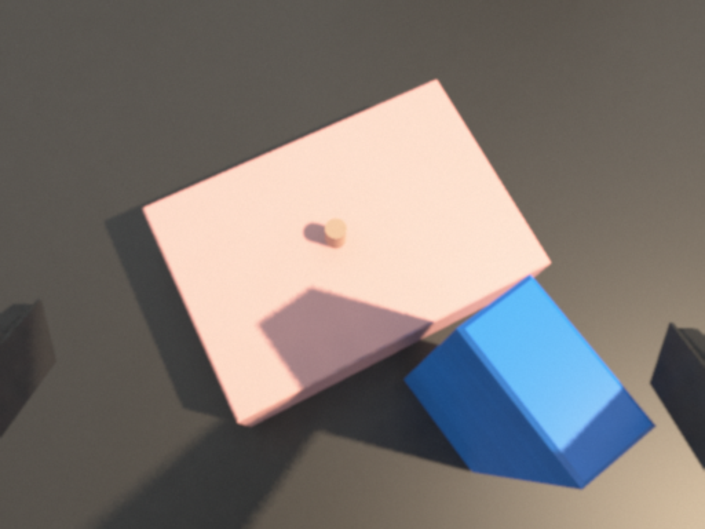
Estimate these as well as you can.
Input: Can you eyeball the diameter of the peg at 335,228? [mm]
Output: 5 mm
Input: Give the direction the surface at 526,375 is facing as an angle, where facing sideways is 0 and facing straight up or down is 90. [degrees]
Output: 90°
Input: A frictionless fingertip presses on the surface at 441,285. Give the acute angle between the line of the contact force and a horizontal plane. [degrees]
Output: 90°
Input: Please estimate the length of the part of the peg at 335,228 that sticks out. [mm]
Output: 7 mm
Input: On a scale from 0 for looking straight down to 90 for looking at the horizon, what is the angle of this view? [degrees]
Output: 17°
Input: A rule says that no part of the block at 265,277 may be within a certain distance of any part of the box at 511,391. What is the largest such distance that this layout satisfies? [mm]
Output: 5 mm
